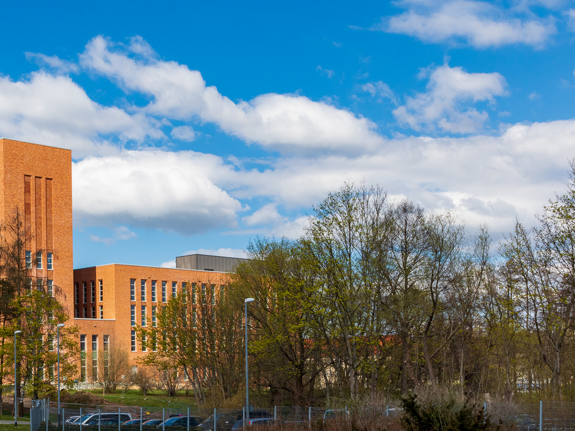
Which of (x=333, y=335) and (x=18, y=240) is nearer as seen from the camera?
(x=333, y=335)

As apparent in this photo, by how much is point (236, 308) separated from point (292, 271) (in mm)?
6575

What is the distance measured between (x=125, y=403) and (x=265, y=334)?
27.2 m

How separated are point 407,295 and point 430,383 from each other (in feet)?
52.5

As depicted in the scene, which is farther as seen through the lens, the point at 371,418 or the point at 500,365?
the point at 500,365

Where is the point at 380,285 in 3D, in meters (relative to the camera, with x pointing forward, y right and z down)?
(47.13, 5.57, 4.27)

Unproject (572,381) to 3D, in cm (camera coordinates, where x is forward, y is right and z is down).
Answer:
(4347, 1577, 925)

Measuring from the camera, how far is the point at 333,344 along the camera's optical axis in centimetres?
4913

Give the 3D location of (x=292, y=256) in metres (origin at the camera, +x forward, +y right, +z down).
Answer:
(52.23, 0.35, 2.76)

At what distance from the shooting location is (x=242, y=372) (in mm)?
56445

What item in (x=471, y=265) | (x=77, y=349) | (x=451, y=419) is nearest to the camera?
(x=451, y=419)

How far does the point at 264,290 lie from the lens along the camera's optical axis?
53096 millimetres

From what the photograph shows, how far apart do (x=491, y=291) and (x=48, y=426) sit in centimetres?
2749

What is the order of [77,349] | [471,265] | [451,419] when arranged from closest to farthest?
[451,419] → [471,265] → [77,349]

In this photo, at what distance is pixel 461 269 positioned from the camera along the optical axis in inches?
2010

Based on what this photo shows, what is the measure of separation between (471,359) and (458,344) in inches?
119

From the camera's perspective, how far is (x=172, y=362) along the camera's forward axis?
225 feet

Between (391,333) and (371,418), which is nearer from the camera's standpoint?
(371,418)

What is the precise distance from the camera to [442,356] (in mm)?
51343

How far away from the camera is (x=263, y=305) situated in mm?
52338

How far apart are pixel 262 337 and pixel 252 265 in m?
6.39

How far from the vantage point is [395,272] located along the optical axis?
4757 cm

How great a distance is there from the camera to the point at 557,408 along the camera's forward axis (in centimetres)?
2851
